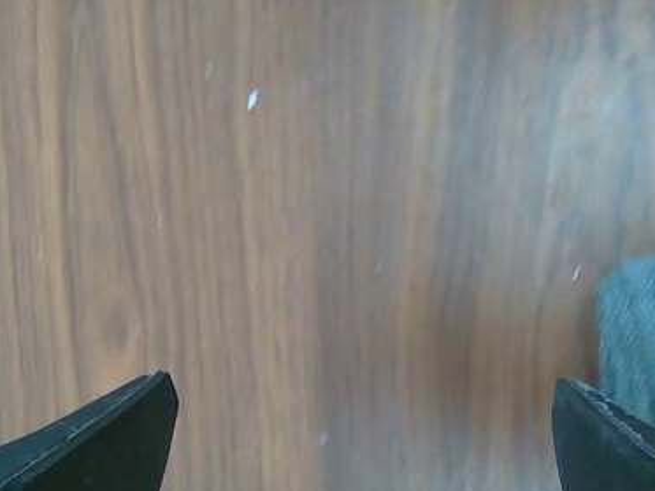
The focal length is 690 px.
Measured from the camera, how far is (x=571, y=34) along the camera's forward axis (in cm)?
18.3

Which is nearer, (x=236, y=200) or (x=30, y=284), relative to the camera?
(x=236, y=200)

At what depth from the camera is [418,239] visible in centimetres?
20.2

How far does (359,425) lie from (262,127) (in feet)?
0.33

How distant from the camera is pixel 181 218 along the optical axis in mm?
239

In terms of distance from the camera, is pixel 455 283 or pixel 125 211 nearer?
pixel 455 283

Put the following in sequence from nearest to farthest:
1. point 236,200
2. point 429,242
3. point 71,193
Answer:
1. point 429,242
2. point 236,200
3. point 71,193

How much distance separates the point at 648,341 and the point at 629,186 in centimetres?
5.0

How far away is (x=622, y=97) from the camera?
0.18 meters

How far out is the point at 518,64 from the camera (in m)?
0.19

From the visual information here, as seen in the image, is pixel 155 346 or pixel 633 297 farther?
pixel 155 346

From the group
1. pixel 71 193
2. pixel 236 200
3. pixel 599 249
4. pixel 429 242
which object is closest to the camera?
pixel 599 249

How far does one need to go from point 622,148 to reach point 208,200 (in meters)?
0.13

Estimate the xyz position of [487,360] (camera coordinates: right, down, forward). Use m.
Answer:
(0.046, 0.033, 0.193)

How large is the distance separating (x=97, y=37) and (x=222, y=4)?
52mm

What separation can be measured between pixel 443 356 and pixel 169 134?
119mm

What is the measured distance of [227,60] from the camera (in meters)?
0.23

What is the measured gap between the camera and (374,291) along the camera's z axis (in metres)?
0.21

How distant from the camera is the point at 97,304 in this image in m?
0.26

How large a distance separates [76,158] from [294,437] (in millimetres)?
128

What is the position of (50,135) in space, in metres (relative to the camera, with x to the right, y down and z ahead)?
(-0.101, -0.040, 0.264)

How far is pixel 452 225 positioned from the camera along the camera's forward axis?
198 mm

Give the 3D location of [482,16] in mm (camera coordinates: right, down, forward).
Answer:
(44, -65, 194)
